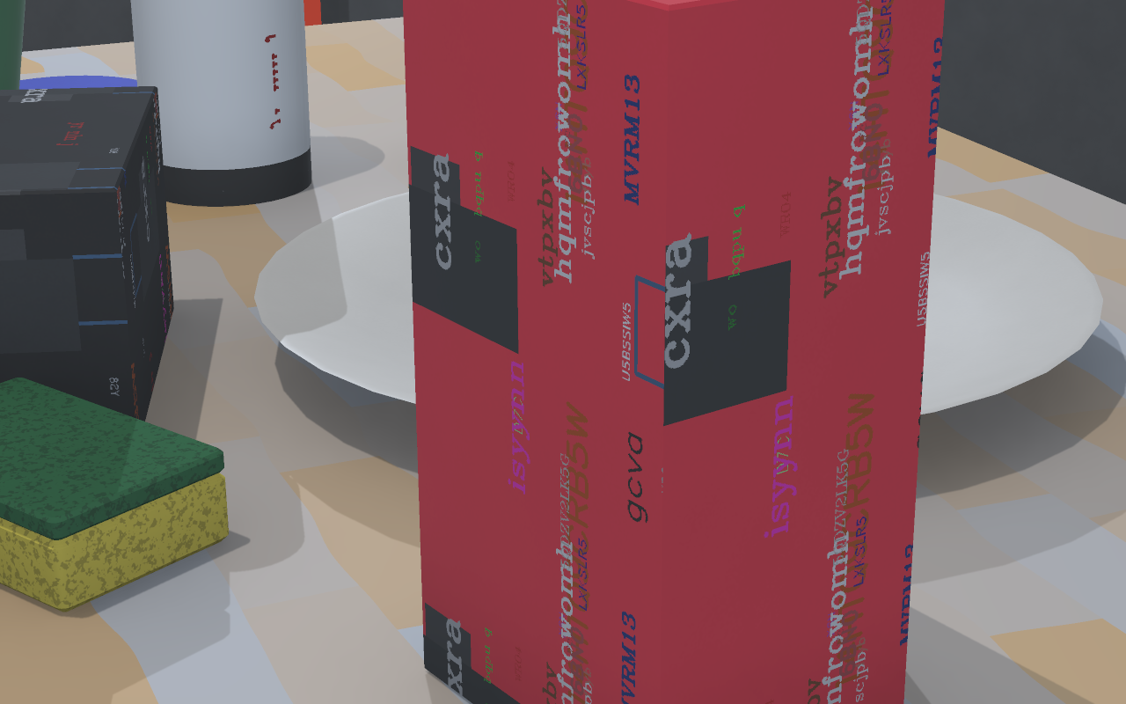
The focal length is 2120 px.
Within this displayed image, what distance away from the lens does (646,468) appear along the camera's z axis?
1.295 ft

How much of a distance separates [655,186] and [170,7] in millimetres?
477

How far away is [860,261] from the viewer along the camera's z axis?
40.6 centimetres

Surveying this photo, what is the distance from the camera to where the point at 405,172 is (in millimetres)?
880

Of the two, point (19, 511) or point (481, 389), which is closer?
point (481, 389)

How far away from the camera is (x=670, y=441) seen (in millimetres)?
390

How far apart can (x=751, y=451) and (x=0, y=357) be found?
271mm

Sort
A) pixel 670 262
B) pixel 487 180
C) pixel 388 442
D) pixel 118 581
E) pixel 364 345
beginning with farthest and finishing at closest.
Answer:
pixel 364 345, pixel 388 442, pixel 118 581, pixel 487 180, pixel 670 262

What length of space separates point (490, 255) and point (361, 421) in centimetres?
21.1

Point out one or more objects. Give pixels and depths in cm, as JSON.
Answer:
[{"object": "sponge", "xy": [97, 496], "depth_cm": 51.4}]

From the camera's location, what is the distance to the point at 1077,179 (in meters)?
3.33

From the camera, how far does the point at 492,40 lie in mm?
407

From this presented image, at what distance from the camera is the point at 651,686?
409 millimetres

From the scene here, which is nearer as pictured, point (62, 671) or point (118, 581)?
point (62, 671)

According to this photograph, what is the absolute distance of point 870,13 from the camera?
389mm

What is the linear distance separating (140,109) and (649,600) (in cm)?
32.2

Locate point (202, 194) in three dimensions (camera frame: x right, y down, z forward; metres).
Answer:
(-0.142, -0.062, 0.832)

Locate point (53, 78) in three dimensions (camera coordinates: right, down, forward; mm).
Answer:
(-247, -132, 1024)
